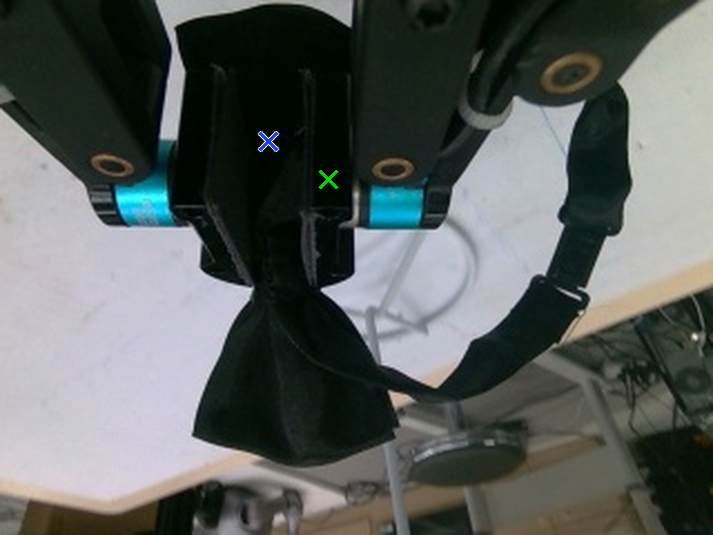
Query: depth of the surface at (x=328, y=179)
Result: About 8.0 centimeters from the camera.
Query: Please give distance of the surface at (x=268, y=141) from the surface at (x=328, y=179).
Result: I get 1.4 centimeters.
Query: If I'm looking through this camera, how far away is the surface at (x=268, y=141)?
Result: Close to 8.4 centimeters.
